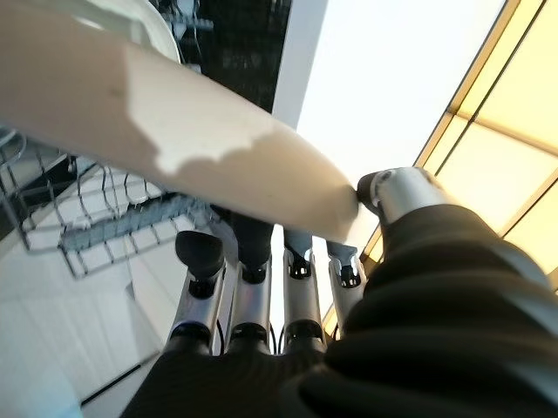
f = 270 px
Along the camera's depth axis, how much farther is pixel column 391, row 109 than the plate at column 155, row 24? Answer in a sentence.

The depth offset of pixel column 391, row 109 relative to the plate at column 155, row 24 is 13.8 cm.

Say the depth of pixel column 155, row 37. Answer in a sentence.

The estimated depth of pixel column 155, row 37 from the camera is 31.4 cm.

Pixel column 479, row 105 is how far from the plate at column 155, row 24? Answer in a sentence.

The distance separating the plate at column 155, row 24 and pixel column 479, row 105 is roughly 67.7 cm.

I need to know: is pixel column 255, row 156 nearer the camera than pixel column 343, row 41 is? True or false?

true

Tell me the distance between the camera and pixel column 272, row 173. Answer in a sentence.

Relative to the camera, pixel column 272, row 173 sits at a depth of 7.9 cm.

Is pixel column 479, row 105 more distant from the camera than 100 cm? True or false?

false

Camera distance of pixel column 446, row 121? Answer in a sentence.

The distance between the lens and pixel column 446, row 121 is 65.8 cm.

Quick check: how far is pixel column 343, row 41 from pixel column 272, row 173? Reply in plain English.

Straight-line distance, pixel column 343, row 41 to pixel column 272, row 173: 22.9 cm.

